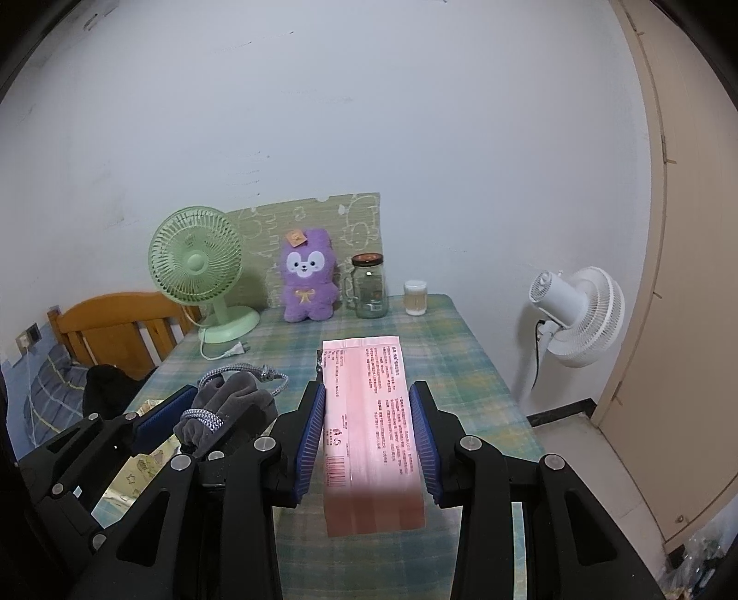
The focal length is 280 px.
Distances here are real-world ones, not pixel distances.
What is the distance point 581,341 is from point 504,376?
0.41 metres

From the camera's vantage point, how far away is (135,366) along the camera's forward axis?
832mm

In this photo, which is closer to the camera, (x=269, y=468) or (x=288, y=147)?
(x=269, y=468)

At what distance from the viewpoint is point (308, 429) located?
9.0 cm

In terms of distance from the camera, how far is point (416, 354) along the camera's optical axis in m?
0.54

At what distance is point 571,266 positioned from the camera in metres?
0.77

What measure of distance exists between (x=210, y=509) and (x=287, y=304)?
643 millimetres

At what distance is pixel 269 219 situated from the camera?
2.240ft

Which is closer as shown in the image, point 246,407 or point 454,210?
point 246,407

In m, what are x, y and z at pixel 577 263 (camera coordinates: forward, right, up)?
(0.760, 0.715, 0.185)

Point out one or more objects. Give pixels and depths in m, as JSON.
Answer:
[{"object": "pink printed soft packet", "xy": [369, 416], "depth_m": 0.117}]

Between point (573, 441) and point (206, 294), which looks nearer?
point (206, 294)

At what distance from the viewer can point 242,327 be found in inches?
26.35

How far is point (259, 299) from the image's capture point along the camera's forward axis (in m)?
0.78

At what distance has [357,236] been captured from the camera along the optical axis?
0.72 meters

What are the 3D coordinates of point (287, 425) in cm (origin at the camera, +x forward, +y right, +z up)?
(8.9, -2.7, -3.6)

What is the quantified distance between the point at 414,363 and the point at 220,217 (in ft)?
1.60

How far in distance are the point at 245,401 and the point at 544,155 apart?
0.91 meters
